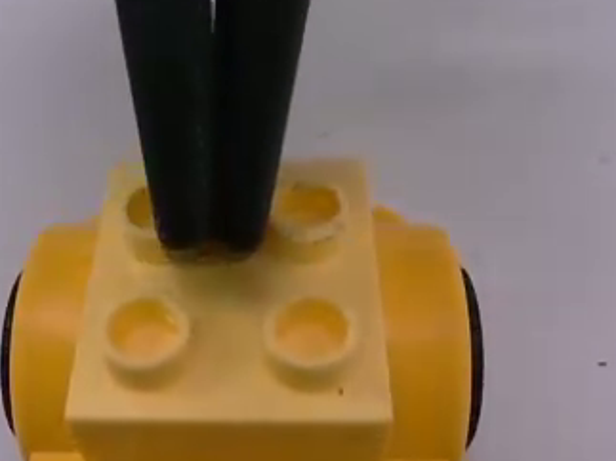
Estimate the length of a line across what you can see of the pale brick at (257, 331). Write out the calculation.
Physical size ≈ 3.1 cm
Edges: (81, 331), (384, 331)
Size in the image = 384 - 81 = 303 px
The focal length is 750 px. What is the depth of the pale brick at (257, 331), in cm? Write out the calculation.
Depth = focal length × physical size / size in the image = 750 × 3.1 / 303 = 7.7 cm
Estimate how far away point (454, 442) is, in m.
0.089
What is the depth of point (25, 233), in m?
0.141
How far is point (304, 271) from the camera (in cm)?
7.9
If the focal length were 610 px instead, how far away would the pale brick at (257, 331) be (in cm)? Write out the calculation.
Depth = focal length × physical size / size in the image = 610 × 3.1 / 303 = 6.2 cm
